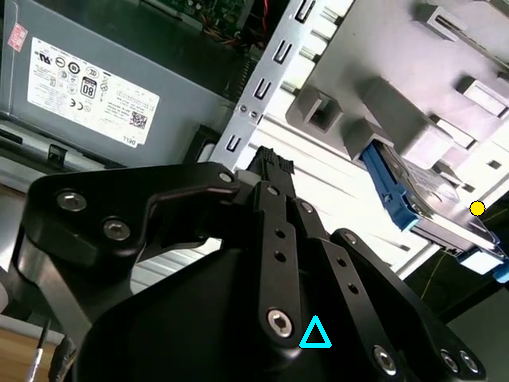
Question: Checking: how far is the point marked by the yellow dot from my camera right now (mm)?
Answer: Around 416 millimeters

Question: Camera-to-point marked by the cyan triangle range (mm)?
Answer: Around 74 millimeters

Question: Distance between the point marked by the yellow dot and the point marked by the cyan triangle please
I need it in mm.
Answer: Around 445 millimeters

